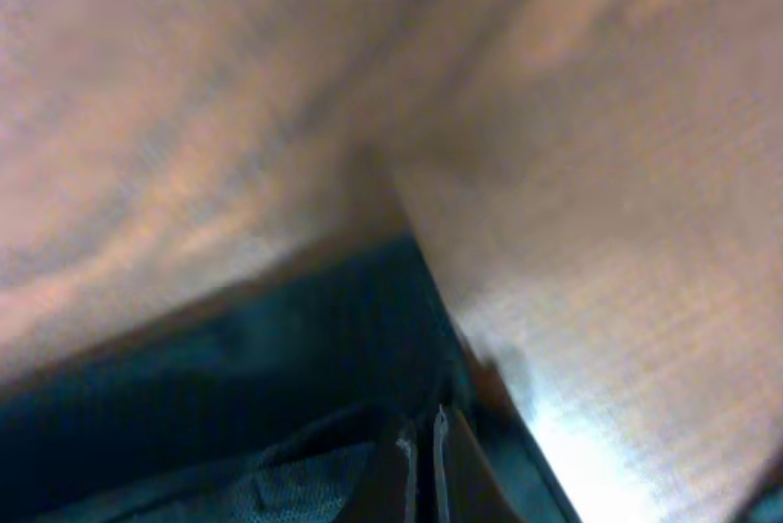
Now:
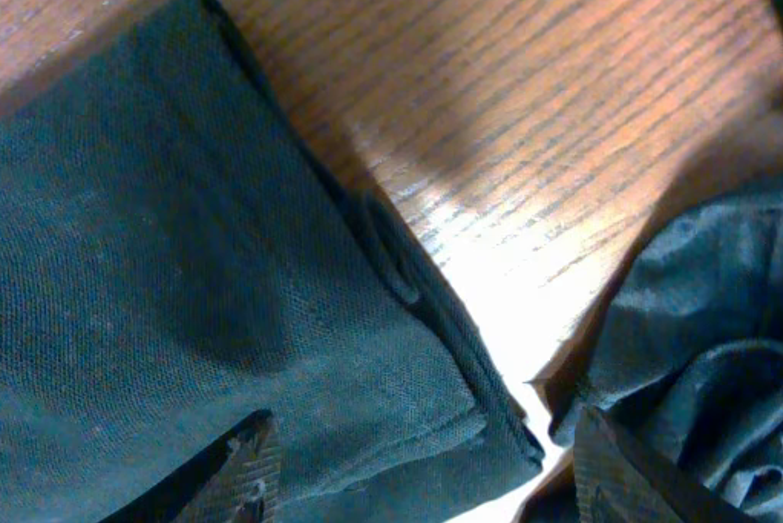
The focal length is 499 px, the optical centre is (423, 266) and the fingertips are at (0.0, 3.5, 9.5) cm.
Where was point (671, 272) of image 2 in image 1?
out of view
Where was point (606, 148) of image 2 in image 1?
[718, 421]
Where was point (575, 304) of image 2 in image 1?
out of view
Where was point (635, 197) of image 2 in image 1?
[742, 462]
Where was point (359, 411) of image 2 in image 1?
out of view
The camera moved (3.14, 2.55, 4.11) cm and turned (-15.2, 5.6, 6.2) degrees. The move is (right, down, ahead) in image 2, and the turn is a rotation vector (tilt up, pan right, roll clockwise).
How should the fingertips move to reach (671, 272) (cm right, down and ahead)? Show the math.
Same point in image 1: out of view, so can't triangulate
Depth by eye ≈ 13.7 cm
Right of the camera = (x - centre x) · depth / focal length = (671 - 423) · 13.7 / 499 = 6.8 cm
Down from the camera = (y - centre y) · depth / focal length = (272 - 266) · 13.7 / 499 = 0.2 cm
Offset = (right, down, depth) - fingertips = (6.8, 0.2, 13.7) - (0.0, 3.5, 9.5) = (6.8, -3.3, 4.2) cm
Would the fingertips close on that exact spot? no
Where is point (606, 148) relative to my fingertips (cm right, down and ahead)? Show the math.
Same point in image 1: (718, 421)
Lens distortion: small
Without the rotation = (718, 421) rotated by (15.2, -5.6, -6.2) degrees = (653, 253)
Disparity in y = 253 - 148 = 105 px
Pixels from centre = 253 - 266 = -13 px
Depth = (focal length · move down - pixels from centre · move ahead) / disparity = (499 · 2.55 - (-13) · 4.11) / 105 = (1272.45 - (-53.43)) / 105 = 1325.88 / 105 = 12.6 cm
Right of the camera = (x - centre x) · depth / focal length = (606 - 423) · 12.6 / 499 = 4.6 cm
Down from the camera = (y - centre y) · depth / focal length = (148 - 266) · 12.6 / 499 = -3.0 cm
Offset = (right, down, depth) - fingertips = (4.6, -3.0, 12.6) - (0.0, 3.5, 9.5) = (4.6, -6.5, 3.1) cm
Would the fingertips close on that exact spot? no
